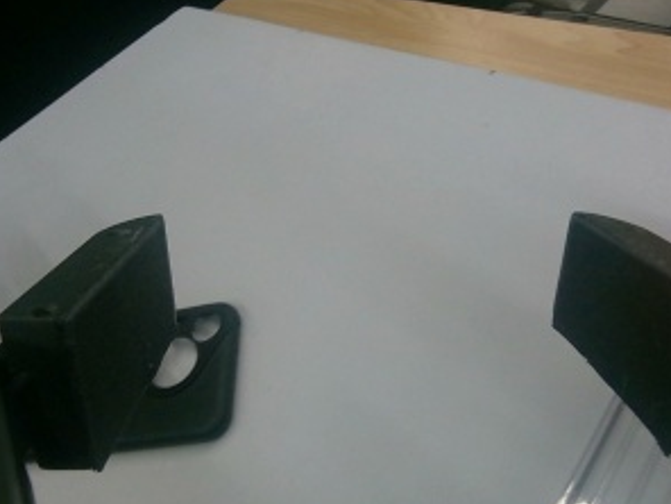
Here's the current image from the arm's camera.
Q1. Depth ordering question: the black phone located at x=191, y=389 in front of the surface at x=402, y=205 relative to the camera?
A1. yes

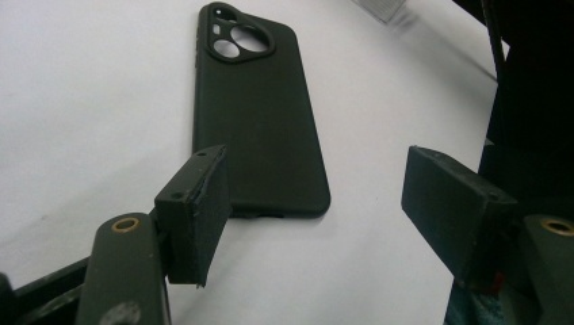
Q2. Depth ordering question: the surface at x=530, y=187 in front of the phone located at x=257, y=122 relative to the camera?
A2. no

